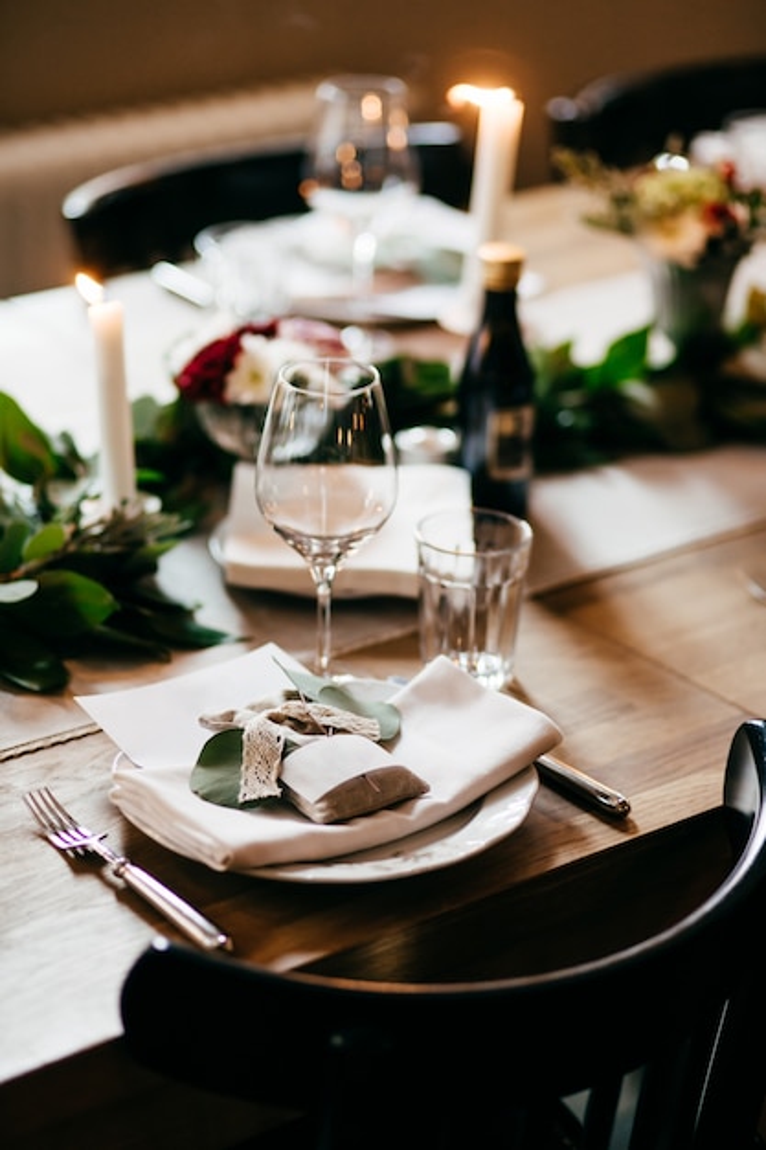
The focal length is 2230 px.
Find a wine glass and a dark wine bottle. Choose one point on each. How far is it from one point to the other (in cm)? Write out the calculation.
Wine glass: pixel (326, 469), depth ≈ 140.2 cm
Dark wine bottle: pixel (498, 390), depth ≈ 172.2 cm
Gap in the image plane ≈ 14.6 cm
Depth gap = 172.2 - 140.2 = 32.0 cm
Distance = √(gap in the image plane² + depth gap²) = √(14.6² + 32.0²) = 35.2 cm
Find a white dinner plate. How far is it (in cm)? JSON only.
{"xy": [414, 847], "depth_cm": 126.7}
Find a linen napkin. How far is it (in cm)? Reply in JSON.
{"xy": [261, 838], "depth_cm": 123.5}
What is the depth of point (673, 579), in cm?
165.1
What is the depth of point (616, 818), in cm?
133.3
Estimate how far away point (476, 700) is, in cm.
137.2
